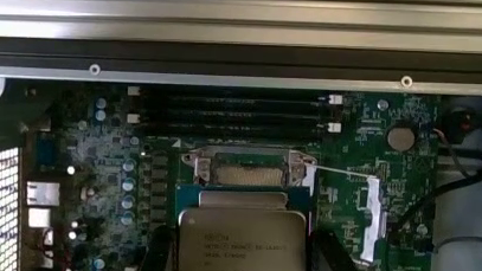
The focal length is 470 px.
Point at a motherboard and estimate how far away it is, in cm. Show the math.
Pixel: (249, 169)
Endpoints: (51, 223), (431, 235)
Size in pixels = sqrt((431 - 51)**2 + (235 - 223)**2) = 380 px
True size ~ 28.9 cm
Depth = focal length * true size / size in pixels = 470 * 28.9 / 380 = 35.7 cm
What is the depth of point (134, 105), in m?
0.355
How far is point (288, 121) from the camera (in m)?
0.353
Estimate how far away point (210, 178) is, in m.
0.355
